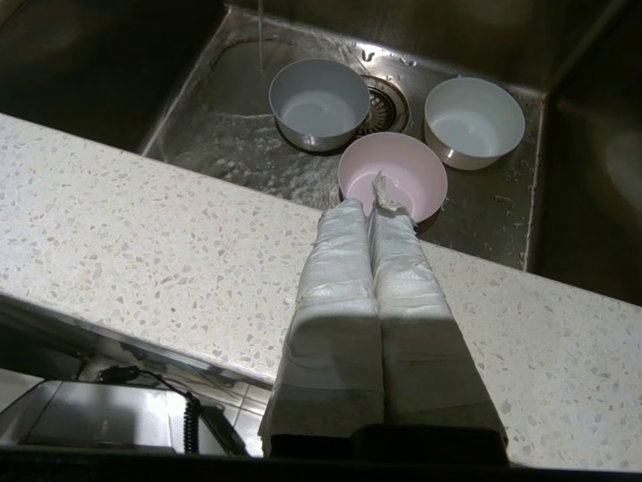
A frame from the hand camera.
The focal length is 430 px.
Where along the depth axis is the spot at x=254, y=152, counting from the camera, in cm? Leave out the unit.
54.3

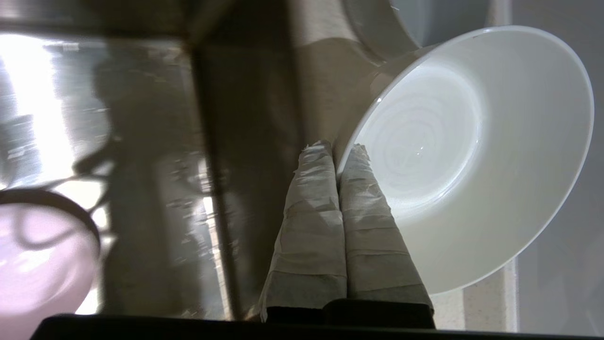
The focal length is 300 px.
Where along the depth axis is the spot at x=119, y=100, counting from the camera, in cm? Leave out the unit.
34.1

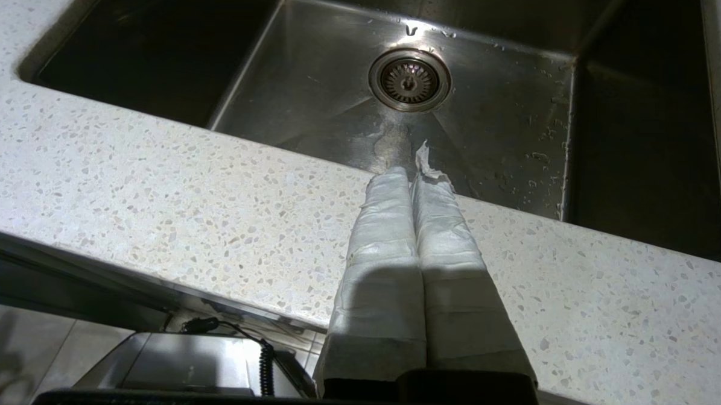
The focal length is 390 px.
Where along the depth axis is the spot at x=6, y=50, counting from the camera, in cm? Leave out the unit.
28.5

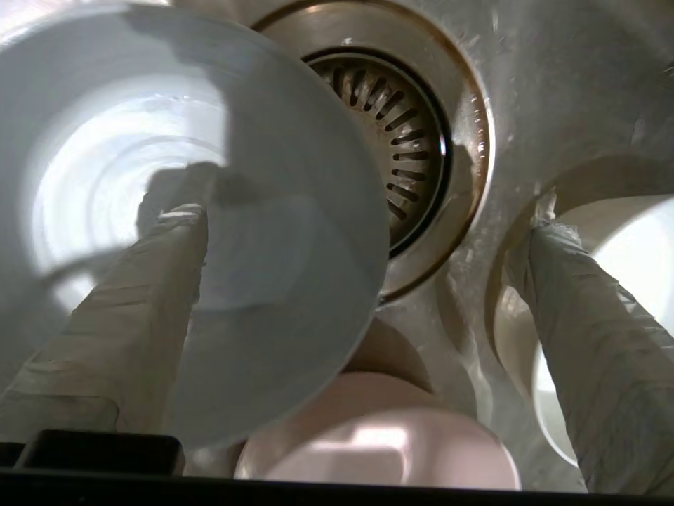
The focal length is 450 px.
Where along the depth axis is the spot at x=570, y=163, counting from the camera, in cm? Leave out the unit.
21.4

